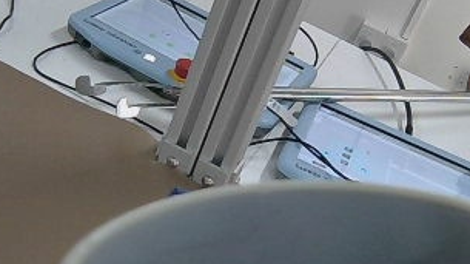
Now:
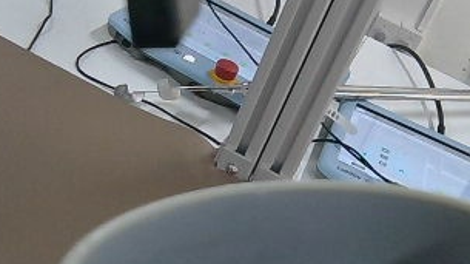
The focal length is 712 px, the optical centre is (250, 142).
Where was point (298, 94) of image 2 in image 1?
[234, 85]
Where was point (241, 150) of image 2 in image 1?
[181, 143]
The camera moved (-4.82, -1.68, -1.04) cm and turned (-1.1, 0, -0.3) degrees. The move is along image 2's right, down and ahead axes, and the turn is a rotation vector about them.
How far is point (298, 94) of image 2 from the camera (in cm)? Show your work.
Same point in image 1: (234, 85)
Lens distortion: small
With the camera's turn undone = (234, 85) rotated by (1.1, 0, 0.3) degrees = (234, 71)
Parallax in x = 234 - 298 = -64 px
Pixels from centre = 234 - 250 = -16 px
Depth = (focal length * move right - pixels from centre * move ahead) / parallax = (712 * (-4.82) - (-16) * (-1.04)) / (-64) = (-3431.84 - 16.64) / (-64) = -3448.48 / (-64) = 53.9 cm
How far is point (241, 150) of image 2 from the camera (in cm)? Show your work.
Same point in image 1: (181, 143)
Lens distortion: small
With the camera's turn undone = (181, 143) rotated by (1.1, 0, 0.3) degrees = (181, 129)
Parallax in x = 181 - 241 = -60 px
Pixels from centre = 181 - 250 = -69 px
Depth = (focal length * move right - pixels from centre * move ahead) / parallax = (712 * (-4.82) - (-69) * (-1.04)) / (-60) = (-3431.84 - 71.76) / (-60) = -3503.6 / (-60) = 58.4 cm
